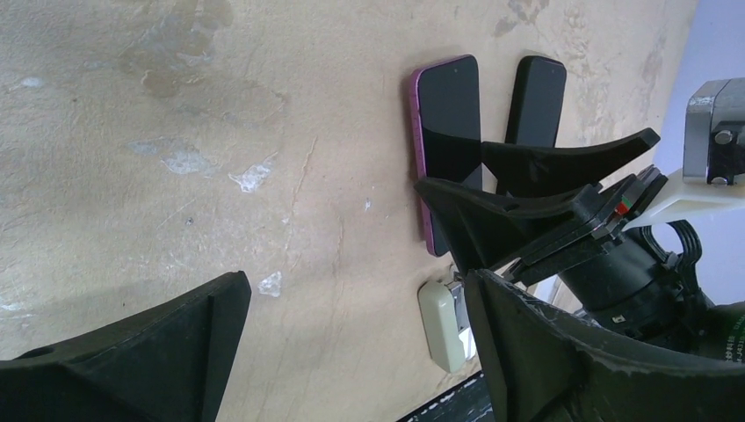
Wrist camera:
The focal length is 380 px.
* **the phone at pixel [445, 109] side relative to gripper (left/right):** Right.
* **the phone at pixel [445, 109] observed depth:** 27.0 centimeters.
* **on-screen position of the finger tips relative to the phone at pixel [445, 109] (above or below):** Below.
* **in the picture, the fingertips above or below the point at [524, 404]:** Above.
